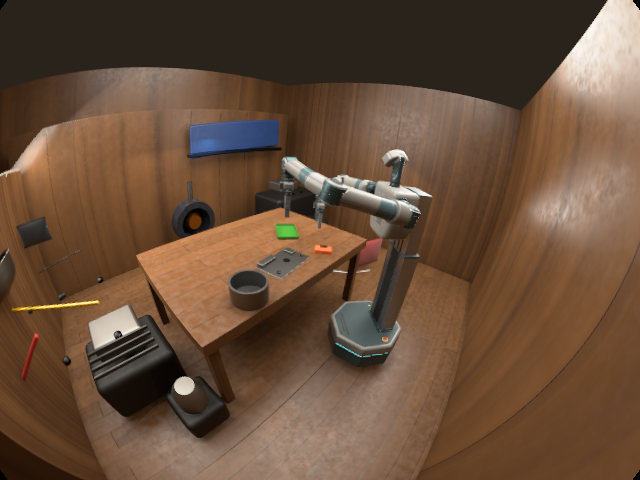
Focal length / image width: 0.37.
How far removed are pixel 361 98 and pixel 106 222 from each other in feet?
12.202

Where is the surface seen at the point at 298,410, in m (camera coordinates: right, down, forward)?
(-0.142, 1.127, 1.286)

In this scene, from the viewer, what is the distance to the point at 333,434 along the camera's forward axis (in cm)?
114.3

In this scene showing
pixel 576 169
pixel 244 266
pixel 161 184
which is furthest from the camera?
pixel 161 184

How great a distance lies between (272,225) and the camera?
2208 mm

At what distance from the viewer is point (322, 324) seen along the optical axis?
6.787ft

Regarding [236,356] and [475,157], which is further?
[475,157]

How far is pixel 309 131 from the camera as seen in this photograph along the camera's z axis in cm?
375.3

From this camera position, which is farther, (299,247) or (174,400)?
(299,247)

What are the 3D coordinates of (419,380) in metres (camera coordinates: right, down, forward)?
(0.789, 1.114, 1.542)

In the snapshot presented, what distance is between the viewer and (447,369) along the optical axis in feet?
5.328

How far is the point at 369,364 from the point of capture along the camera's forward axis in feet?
5.357

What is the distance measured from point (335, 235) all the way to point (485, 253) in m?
2.121

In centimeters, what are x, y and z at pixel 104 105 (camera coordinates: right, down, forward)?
(-242.8, -151.5, 156.9)

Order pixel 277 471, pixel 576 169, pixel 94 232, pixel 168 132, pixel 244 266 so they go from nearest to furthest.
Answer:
pixel 576 169 < pixel 277 471 < pixel 244 266 < pixel 94 232 < pixel 168 132

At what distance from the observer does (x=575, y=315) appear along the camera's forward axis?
414 millimetres

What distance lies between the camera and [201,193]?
9.403 feet

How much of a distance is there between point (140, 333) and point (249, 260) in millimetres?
909

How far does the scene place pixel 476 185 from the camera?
2.523 m

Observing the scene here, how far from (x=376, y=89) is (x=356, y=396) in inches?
142.35

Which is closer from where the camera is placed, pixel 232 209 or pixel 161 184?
pixel 161 184

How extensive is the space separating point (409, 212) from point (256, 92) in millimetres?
3473

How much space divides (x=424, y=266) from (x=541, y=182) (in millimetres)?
2300
